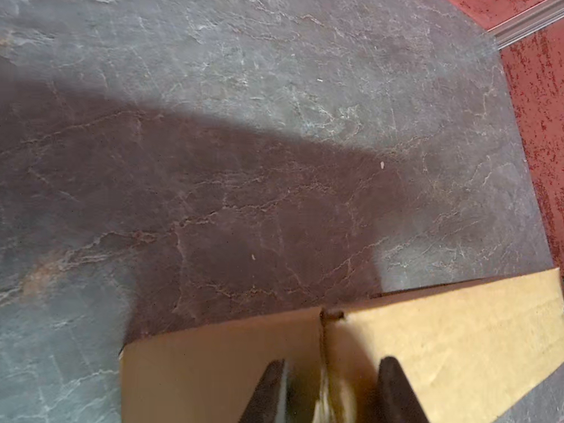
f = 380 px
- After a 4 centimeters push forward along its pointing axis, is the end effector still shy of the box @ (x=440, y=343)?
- no
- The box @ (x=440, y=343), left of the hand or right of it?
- right
